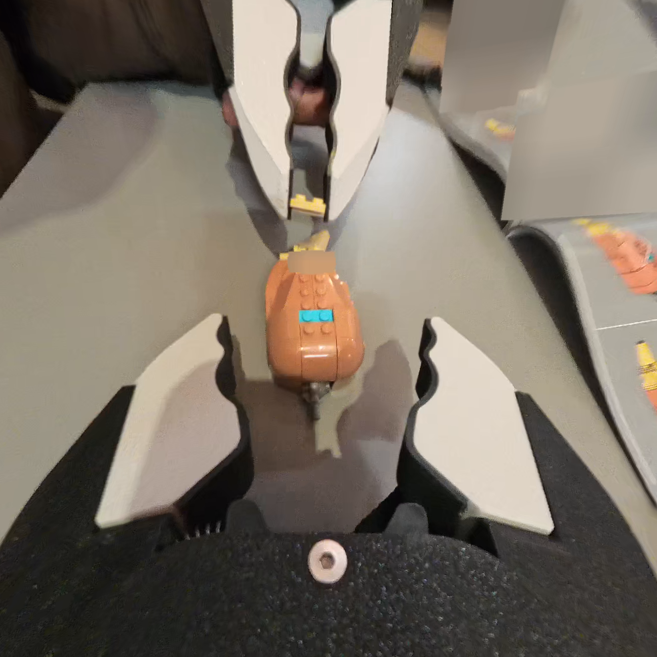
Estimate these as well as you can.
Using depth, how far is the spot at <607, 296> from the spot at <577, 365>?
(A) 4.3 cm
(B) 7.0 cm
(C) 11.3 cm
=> (A)
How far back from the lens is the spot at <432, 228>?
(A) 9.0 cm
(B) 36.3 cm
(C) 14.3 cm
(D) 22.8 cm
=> (D)
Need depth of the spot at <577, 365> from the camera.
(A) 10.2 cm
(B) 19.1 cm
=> (B)
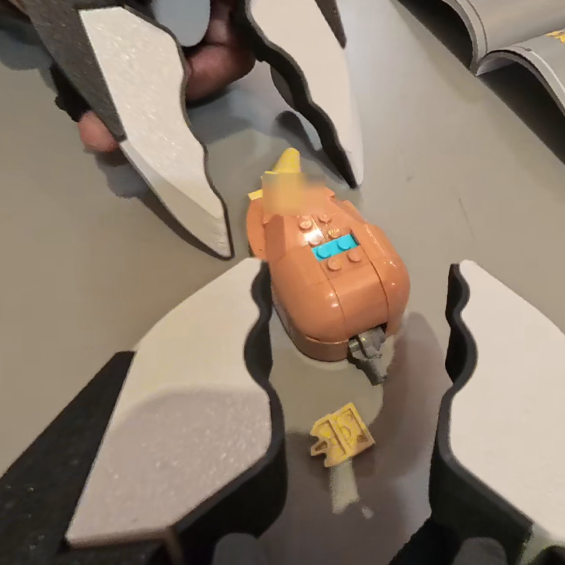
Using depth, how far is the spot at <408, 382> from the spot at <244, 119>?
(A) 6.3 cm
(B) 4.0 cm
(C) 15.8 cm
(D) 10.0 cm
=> (C)
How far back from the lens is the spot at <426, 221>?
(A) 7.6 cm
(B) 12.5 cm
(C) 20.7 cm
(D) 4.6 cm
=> (C)
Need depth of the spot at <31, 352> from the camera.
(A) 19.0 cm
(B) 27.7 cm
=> (A)
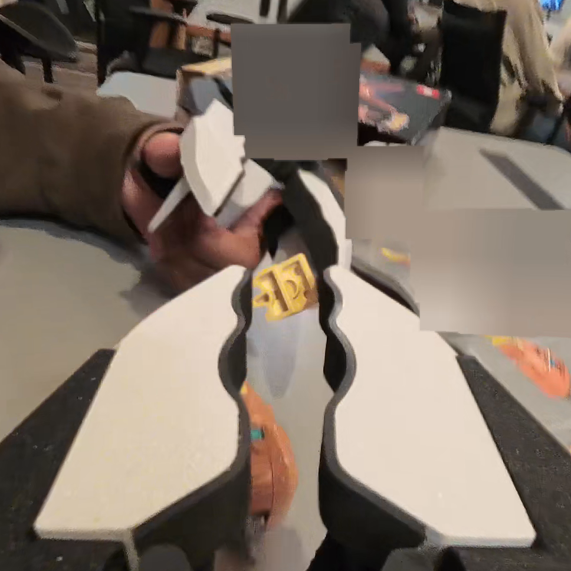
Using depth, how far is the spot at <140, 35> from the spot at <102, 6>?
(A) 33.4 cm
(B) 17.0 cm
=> (B)
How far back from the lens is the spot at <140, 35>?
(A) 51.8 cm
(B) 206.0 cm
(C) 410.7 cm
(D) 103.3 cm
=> (B)
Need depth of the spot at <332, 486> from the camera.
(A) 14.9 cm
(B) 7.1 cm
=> (B)
